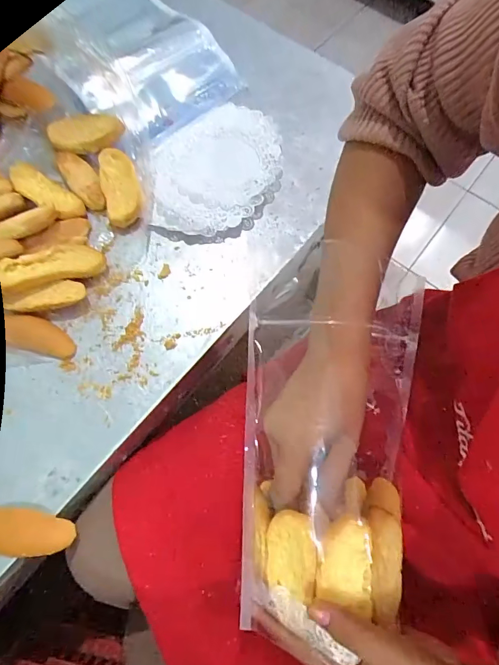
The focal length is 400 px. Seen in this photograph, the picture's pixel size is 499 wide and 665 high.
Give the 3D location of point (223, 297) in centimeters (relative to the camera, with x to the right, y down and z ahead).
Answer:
(-2.7, -3.7, 42.4)

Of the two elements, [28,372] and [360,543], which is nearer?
[360,543]

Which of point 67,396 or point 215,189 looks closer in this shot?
point 67,396

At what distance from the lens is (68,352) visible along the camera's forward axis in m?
0.400

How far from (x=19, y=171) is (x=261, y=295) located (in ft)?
1.064

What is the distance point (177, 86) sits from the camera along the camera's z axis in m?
0.606

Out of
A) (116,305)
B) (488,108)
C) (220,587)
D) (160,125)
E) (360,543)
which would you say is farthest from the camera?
(160,125)

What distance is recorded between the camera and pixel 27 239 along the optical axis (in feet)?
1.397

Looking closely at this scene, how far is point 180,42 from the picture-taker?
0.566 m

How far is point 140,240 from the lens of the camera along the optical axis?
0.454 meters

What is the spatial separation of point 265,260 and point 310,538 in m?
0.282

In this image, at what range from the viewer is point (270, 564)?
0.292m

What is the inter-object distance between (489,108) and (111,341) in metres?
0.360

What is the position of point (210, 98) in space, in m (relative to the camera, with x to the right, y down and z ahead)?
(-0.053, -0.320, 0.544)

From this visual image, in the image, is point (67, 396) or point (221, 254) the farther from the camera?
point (221, 254)

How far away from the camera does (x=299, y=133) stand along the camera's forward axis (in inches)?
20.22

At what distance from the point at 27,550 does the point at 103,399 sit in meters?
0.135

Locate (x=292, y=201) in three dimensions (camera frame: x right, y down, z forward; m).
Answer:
(0.051, -0.157, 0.475)

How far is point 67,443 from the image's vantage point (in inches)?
14.61

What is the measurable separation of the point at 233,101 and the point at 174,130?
98mm

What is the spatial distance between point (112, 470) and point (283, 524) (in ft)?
0.645

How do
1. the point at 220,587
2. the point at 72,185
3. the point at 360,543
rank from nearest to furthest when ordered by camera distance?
the point at 360,543 → the point at 220,587 → the point at 72,185

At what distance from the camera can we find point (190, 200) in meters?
0.461
